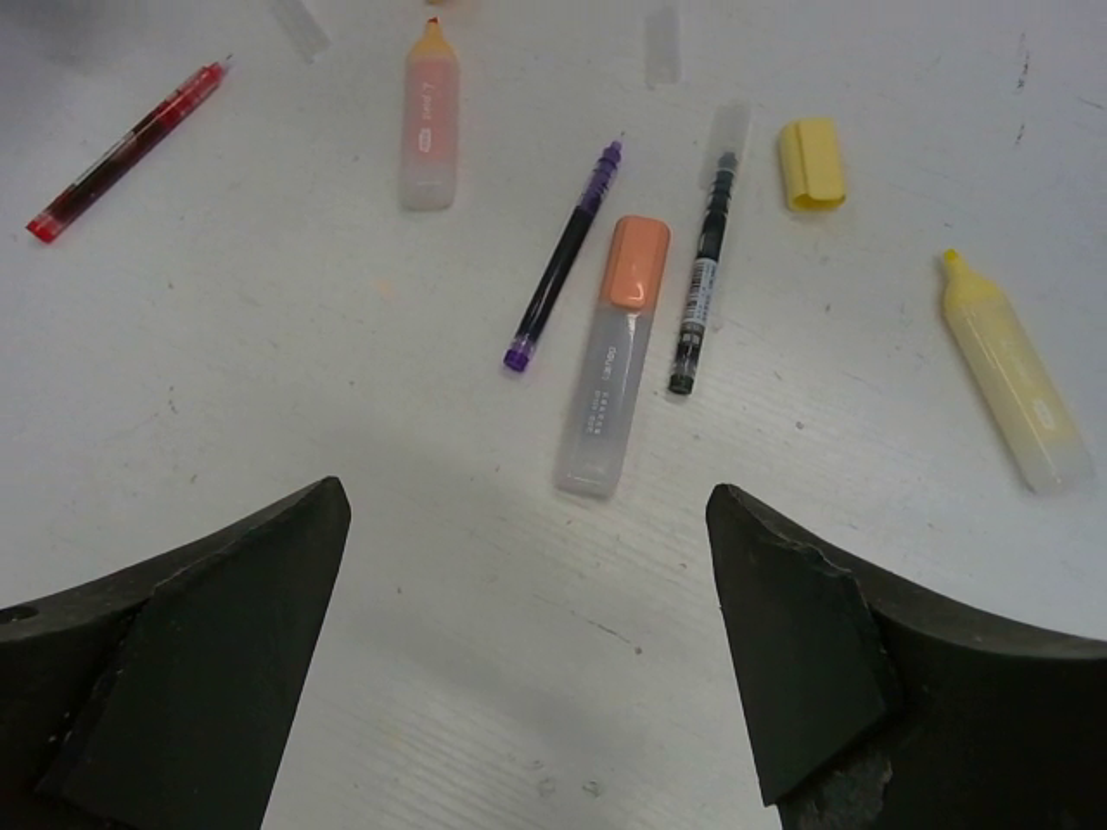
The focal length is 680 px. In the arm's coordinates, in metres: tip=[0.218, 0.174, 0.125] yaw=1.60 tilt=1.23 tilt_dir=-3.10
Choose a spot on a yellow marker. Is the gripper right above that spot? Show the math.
Yellow marker: pixel (1031, 415)
Where the gripper would land: (551, 569)
Gap right in the picture: about 0.182 m
Gap up in the picture: about 0.054 m
Picture right, in the arm's axes = (cos(yaw), sin(yaw)) = (cos(1.60), sin(1.60)) = (-0.029, 1.000)
Picture up, in the arm's axes = (-sin(yaw), cos(yaw)) = (-1.000, -0.029)
Move = gap right * picture right + gap up * picture up = 0.182 * (-0.029, 1.000) + 0.054 * (-1.000, -0.029) = (-0.059, 0.180) m
Goal = tip + move = (0.218, 0.174) + (-0.059, 0.180) = (0.159, 0.354) m
Length of the move = sqrt((-0.059)^2 + 0.180^2) = 0.189 m
Lined up (within 0.02 m)? 0.189 >= 0.02, so no
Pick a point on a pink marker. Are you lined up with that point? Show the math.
Pink marker: pixel (428, 168)
Where the gripper would land: (551, 569)
Gap right in the picture: about -0.053 m
Gap up in the picture: about 0.169 m
Picture right, in the arm's axes = (cos(yaw), sin(yaw)) = (cos(1.60), sin(1.60)) = (-0.029, 1.000)
Picture up, in the arm's axes = (-sin(yaw), cos(yaw)) = (-1.000, -0.029)
Move = gap right * picture right + gap up * picture up = -0.053 * (-0.029, 1.000) + 0.169 * (-1.000, -0.029) = (-0.167, -0.058) m
Goal = tip + move = (0.218, 0.174) + (-0.167, -0.058) = (0.051, 0.116) m
Length of the move = sqrt((-0.167)^2 + (-0.058)^2) = 0.177 m
Lined up (within 0.02 m)? 0.177 >= 0.02, so no
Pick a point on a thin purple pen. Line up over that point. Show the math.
Thin purple pen: pixel (528, 332)
Where the gripper would land: (551, 569)
Gap right in the picture: about -0.008 m
Gap up in the picture: about 0.092 m
Picture right, in the arm's axes = (cos(yaw), sin(yaw)) = (cos(1.60), sin(1.60)) = (-0.029, 1.000)
Picture up, in the arm's axes = (-sin(yaw), cos(yaw)) = (-1.000, -0.029)
Move = gap right * picture right + gap up * picture up = -0.008 * (-0.029, 1.000) + 0.092 * (-1.000, -0.029) = (-0.092, -0.011) m
Goal = tip + move = (0.218, 0.174) + (-0.092, -0.011) = (0.126, 0.163) m
Length of the move = sqrt((-0.092)^2 + (-0.011)^2) = 0.093 m
Lined up before the move (within 0.02 m)? 0.093 >= 0.02, so no
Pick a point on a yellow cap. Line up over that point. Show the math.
Yellow cap: pixel (808, 139)
Where the gripper would land: (551, 569)
Gap right in the picture: about 0.110 m
Gap up in the picture: about 0.177 m
Picture right, in the arm's axes = (cos(yaw), sin(yaw)) = (cos(1.60), sin(1.60)) = (-0.029, 1.000)
Picture up, in the arm's axes = (-sin(yaw), cos(yaw)) = (-1.000, -0.029)
Move = gap right * picture right + gap up * picture up = 0.110 * (-0.029, 1.000) + 0.177 * (-1.000, -0.029) = (-0.180, 0.105) m
Goal = tip + move = (0.218, 0.174) + (-0.180, 0.105) = (0.038, 0.279) m
Length of the move = sqrt((-0.180)^2 + 0.105^2) = 0.208 m
Lined up before the move (within 0.02 m)? 0.208 >= 0.02, so no
